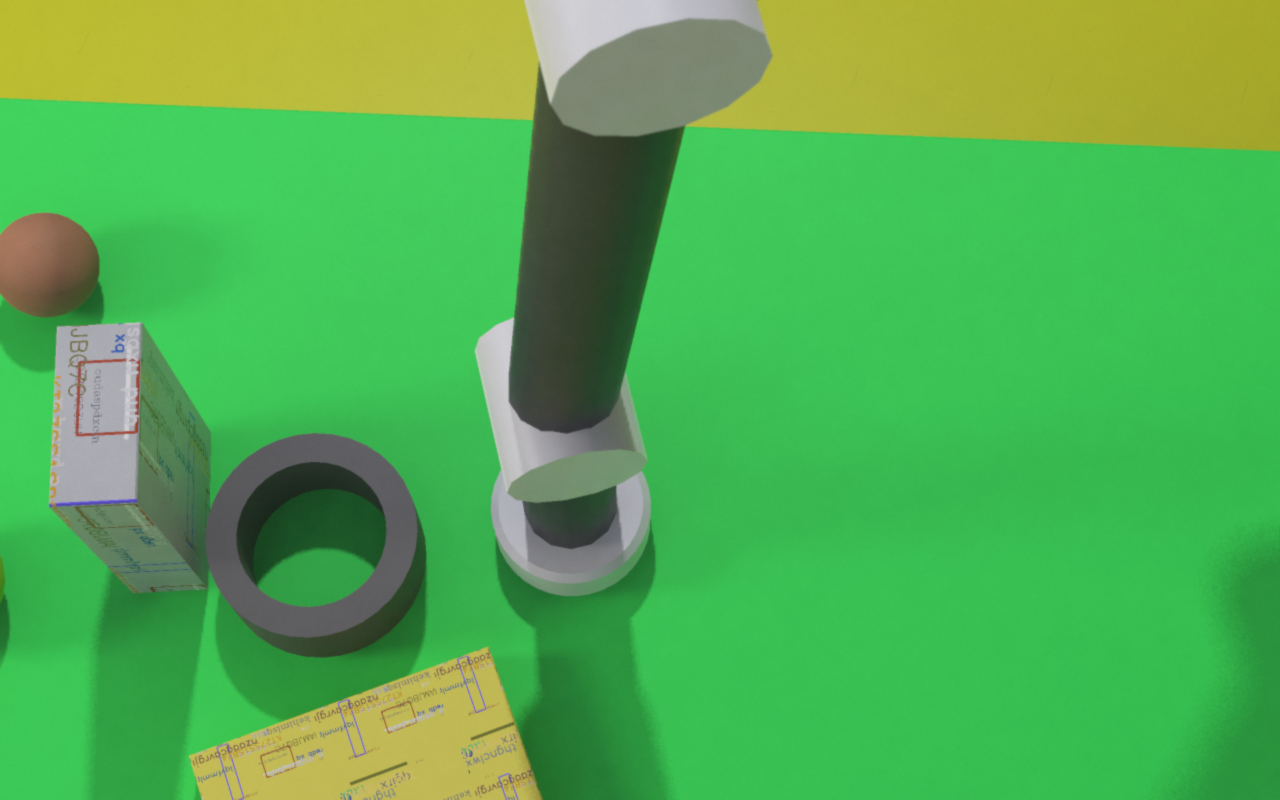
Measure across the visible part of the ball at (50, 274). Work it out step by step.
Real size ≈ 5.5 cm
Edge pixels: (50, 213), (50, 316)
Apparent size = 316 - 213 = 103 px
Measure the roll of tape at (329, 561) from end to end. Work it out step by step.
Real size ≈ 11.4 cm
Edge pixels: (253, 454), (383, 635)
Apparent size = √((383 - 253)² + (635 - 454)²) = 223 px
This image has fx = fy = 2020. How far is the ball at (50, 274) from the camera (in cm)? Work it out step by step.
Depth = focal length × real size / apparent size = 2020 × 5.5 / 103 = 107.9 cm
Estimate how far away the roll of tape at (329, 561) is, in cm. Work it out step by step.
Depth = focal length × real size / apparent size = 2020 × 11.4 / 223 = 103.3 cm
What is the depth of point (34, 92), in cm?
183.1
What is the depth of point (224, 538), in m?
1.019
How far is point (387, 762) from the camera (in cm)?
100.5
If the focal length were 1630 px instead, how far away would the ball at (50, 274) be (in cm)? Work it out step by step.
Depth = focal length × real size / apparent size = 1630 × 5.5 / 103 = 87.0 cm
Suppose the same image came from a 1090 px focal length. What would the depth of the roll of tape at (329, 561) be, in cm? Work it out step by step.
Depth = focal length × real size / apparent size = 1090 × 11.4 / 223 = 55.7 cm
